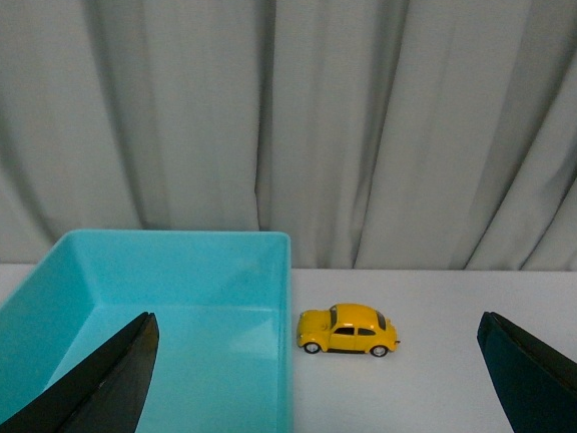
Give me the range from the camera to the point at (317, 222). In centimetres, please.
around 50.5cm
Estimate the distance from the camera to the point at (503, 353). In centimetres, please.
around 9.1cm
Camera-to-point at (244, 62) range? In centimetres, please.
around 39.5cm
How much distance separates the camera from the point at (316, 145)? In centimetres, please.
around 44.6cm
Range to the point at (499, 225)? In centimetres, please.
around 50.7cm
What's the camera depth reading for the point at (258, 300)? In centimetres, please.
around 47.0cm
